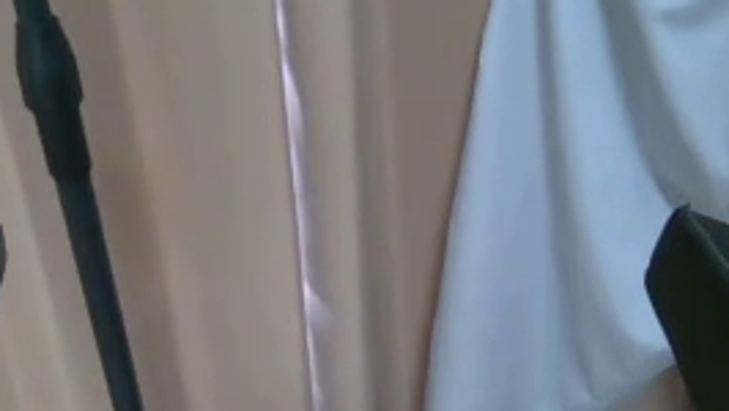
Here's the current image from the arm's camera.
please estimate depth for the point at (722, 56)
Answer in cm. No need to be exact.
65 centimetres
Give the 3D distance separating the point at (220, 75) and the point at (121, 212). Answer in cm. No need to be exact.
16 centimetres
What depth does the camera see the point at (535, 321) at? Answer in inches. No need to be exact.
33 inches
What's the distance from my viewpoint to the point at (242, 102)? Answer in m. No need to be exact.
0.70 metres
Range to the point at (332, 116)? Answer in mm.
707 millimetres
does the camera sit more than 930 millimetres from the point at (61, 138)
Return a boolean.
false
